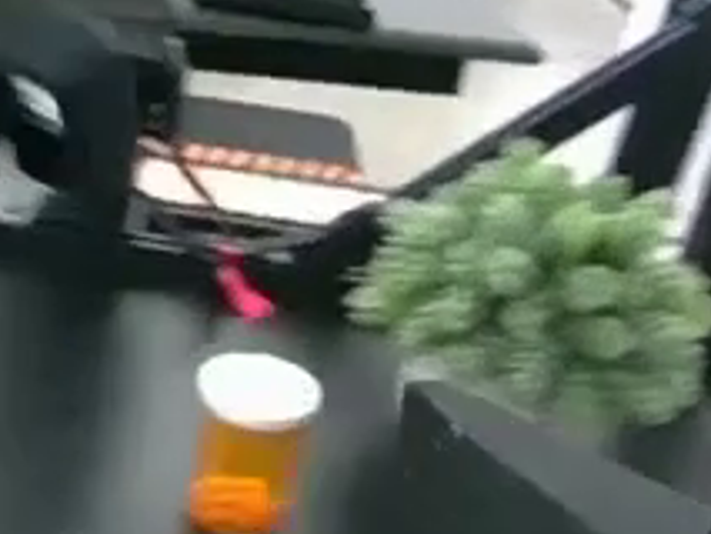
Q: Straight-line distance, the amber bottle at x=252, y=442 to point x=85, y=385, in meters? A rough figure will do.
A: about 0.12 meters
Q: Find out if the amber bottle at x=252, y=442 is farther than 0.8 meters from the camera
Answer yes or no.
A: no
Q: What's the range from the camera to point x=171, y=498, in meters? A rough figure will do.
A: about 0.46 meters
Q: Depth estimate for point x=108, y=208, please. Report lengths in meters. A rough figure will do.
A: about 0.62 meters
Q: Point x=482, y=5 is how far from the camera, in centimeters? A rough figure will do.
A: about 111 centimeters
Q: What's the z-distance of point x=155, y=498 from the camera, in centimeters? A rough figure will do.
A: about 46 centimeters
